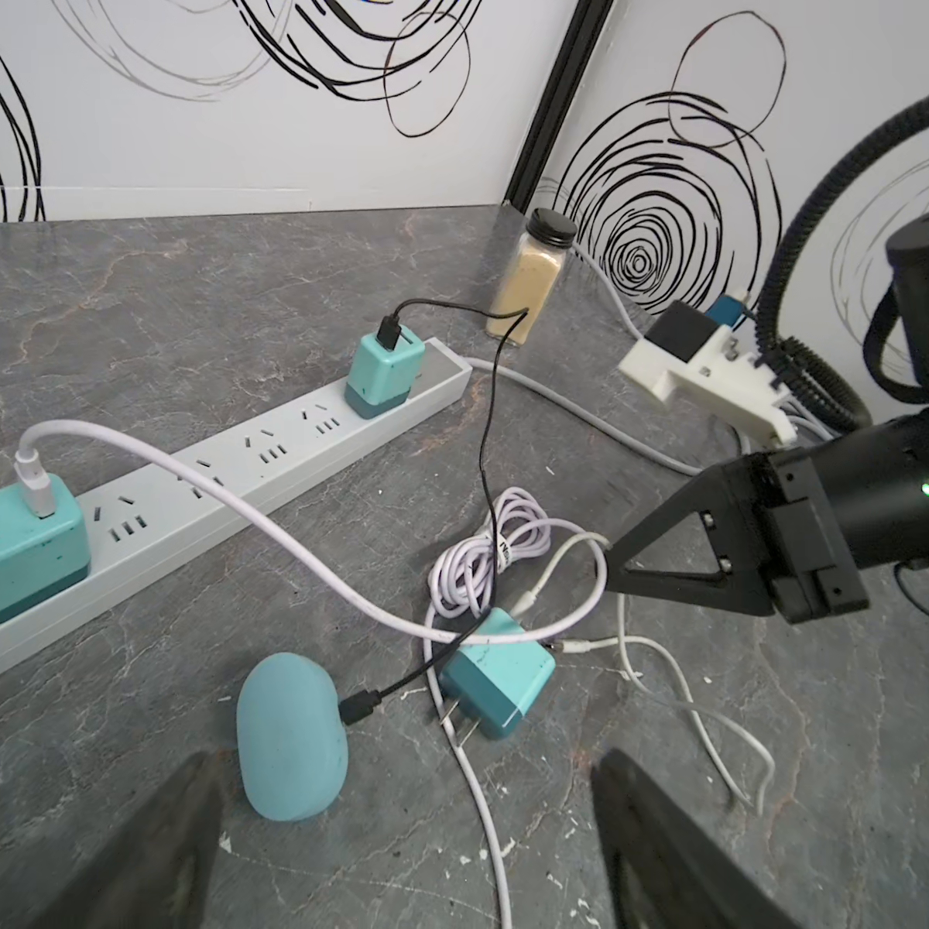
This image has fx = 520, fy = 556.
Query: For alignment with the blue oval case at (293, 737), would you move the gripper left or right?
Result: left
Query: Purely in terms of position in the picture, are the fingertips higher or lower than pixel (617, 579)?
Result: lower
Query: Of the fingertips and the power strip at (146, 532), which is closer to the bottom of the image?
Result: the fingertips
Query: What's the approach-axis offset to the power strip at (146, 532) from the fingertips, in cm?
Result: 14.4 cm
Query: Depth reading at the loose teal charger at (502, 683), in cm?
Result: 24.6 cm
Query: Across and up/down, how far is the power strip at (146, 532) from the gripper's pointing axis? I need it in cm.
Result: left 12.1 cm, down 4.7 cm
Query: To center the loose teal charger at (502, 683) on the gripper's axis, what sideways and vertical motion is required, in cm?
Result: right 4.7 cm, down 10.7 cm
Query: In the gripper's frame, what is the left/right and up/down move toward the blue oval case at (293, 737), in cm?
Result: left 4.3 cm, down 9.1 cm
